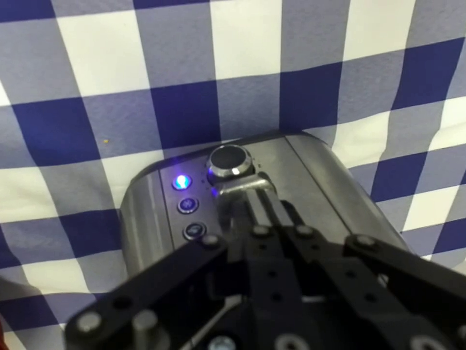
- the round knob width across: 1.0 inches
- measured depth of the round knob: 7.6 inches
